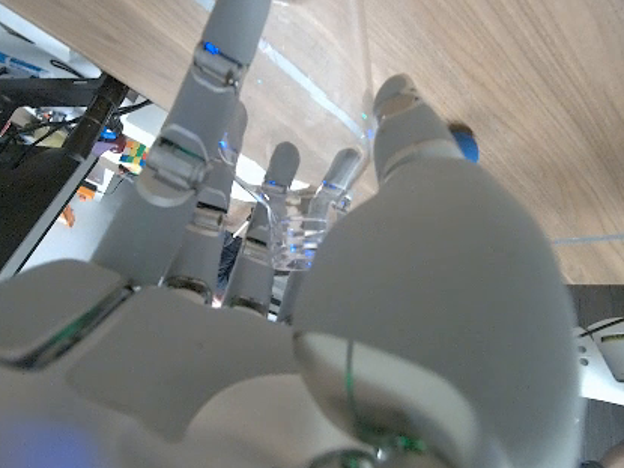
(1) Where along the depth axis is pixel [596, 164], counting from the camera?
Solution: About 0.428 m.
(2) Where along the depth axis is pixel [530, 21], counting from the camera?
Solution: About 0.300 m.
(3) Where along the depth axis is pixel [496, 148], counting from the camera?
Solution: About 0.449 m.
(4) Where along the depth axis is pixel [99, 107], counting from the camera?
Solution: About 0.568 m.
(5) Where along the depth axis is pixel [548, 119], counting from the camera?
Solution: About 0.387 m.
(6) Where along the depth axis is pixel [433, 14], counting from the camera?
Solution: About 0.318 m.
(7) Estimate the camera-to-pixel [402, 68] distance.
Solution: About 0.379 m.
